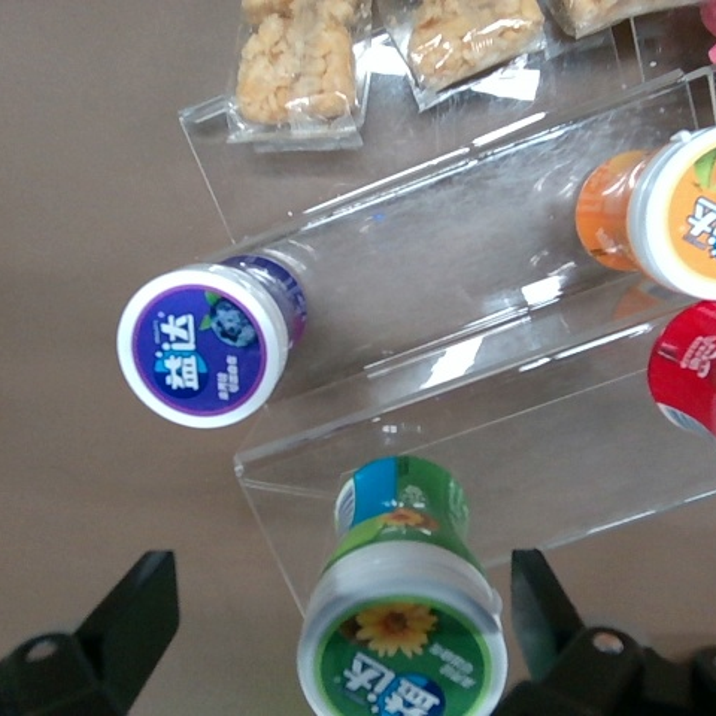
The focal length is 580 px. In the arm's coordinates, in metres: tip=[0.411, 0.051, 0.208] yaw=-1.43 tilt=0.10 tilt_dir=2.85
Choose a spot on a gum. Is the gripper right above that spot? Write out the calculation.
Gum: pixel (400, 636)
Spot straight below the gripper: (349, 556)
Offset right in the image ≈ 0.013 m
Offset up in the image ≈ -0.014 m
Image right, in the arm's axes = (cos(yaw), sin(yaw)) = (cos(-1.43), sin(-1.43)) = (0.140, -0.990)
Image up, in the arm's axes = (-sin(yaw), cos(yaw)) = (0.990, 0.140)
Move = offset right × image right + offset up × image up = 0.013 × (0.140, -0.990) + (-0.014) × (0.990, 0.140) = (-0.012, -0.015) m
Goal = tip + move = (0.411, 0.051) + (-0.012, -0.015) = (0.399, 0.036) m
Length of the move = √((-0.012)² + (-0.015)²) = 0.019 m
Lined up (within 0.02 m)? 0.019 < 0.02, so yes
